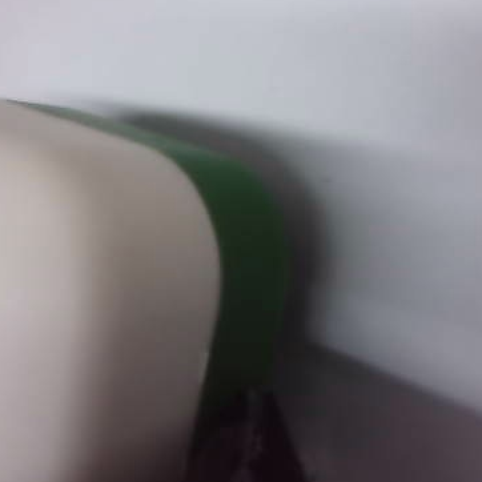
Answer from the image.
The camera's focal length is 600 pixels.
**Question:** Vertically, in the tool's frame, how far is it from the tool tip's line to the foam mahjong seen at (40, 293)?
Options: 29 mm down | 29 mm up
**Answer:** 29 mm up

